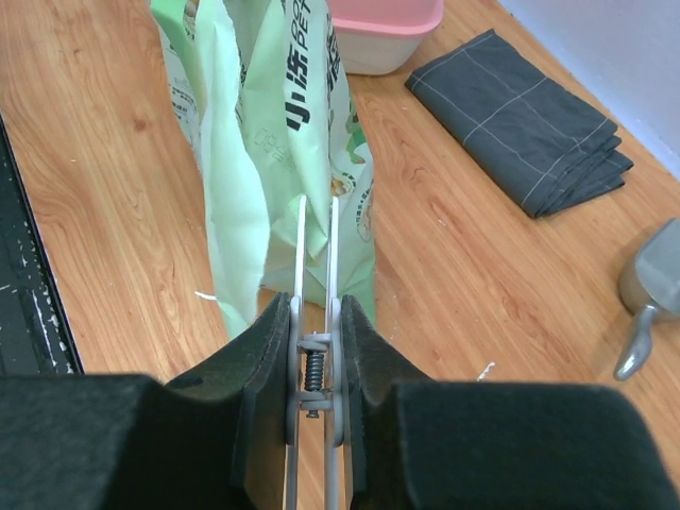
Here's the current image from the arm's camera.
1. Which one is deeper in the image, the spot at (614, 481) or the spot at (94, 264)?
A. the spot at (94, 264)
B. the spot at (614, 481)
A
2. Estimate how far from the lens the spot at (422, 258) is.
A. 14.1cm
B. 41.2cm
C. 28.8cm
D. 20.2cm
B
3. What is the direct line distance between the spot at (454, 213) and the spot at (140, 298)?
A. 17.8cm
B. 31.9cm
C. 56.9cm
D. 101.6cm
B
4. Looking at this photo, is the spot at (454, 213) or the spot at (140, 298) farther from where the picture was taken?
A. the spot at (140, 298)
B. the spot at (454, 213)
B
